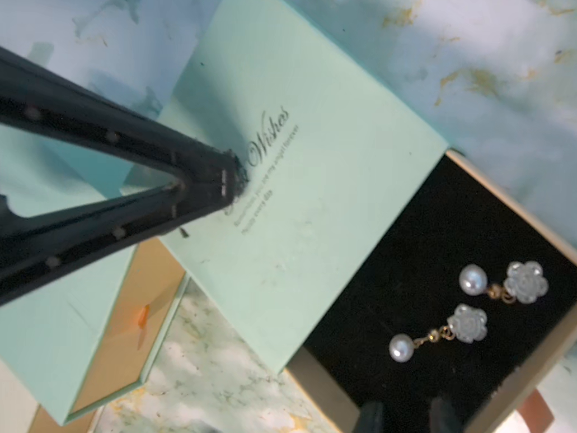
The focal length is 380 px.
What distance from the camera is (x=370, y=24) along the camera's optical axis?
14.3 centimetres

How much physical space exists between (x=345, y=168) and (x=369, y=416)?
64mm

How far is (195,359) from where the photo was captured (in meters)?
0.20

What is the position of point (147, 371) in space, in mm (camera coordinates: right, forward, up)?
(-65, 216, -72)

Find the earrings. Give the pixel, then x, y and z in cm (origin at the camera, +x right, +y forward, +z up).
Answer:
[469, 324], at (5.4, 10.4, -3.1)

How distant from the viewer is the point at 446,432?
7.4 cm

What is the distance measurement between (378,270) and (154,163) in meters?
0.07

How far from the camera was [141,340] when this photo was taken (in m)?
0.20

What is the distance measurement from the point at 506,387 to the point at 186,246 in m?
0.12

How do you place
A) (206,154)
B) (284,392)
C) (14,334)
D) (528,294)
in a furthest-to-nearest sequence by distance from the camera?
(14,334) → (284,392) → (206,154) → (528,294)

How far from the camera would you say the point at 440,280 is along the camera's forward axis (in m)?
0.11

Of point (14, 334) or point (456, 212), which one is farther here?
point (14, 334)

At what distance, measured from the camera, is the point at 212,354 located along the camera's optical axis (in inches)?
7.63

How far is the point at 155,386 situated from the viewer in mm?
216

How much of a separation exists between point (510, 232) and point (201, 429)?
171 mm

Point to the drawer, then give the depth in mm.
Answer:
(570, 322), 86 mm

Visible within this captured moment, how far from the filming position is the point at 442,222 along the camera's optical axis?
110mm

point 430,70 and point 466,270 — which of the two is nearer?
point 466,270

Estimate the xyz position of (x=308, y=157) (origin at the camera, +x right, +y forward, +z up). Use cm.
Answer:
(0.8, 12.1, 1.7)
